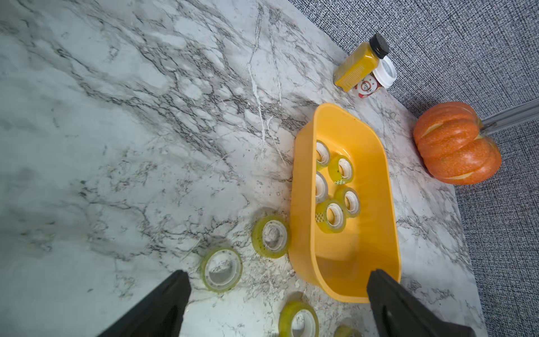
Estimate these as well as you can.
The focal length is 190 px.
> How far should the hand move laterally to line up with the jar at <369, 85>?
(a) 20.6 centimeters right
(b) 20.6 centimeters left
(a)
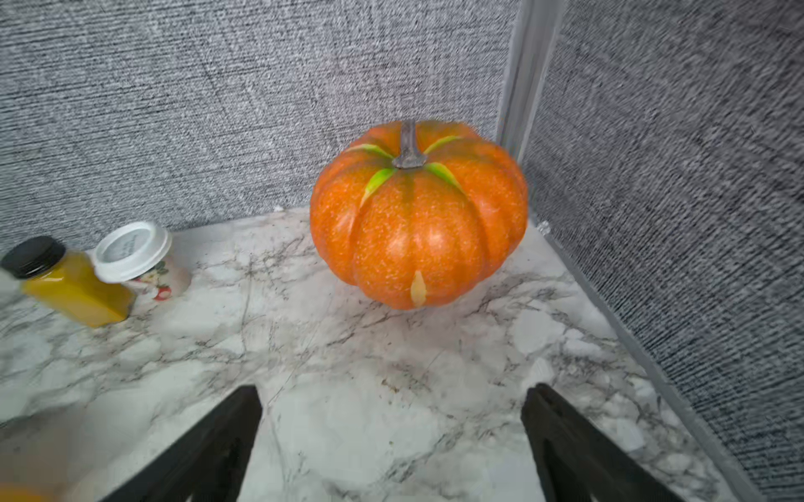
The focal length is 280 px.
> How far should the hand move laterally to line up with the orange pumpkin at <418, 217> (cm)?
1.8 centimeters right.
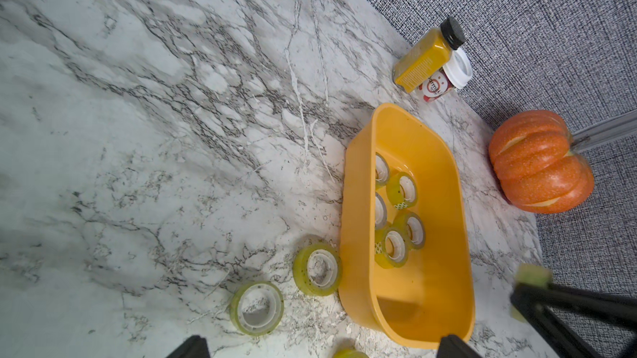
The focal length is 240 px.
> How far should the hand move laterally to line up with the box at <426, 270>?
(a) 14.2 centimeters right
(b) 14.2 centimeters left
(a)
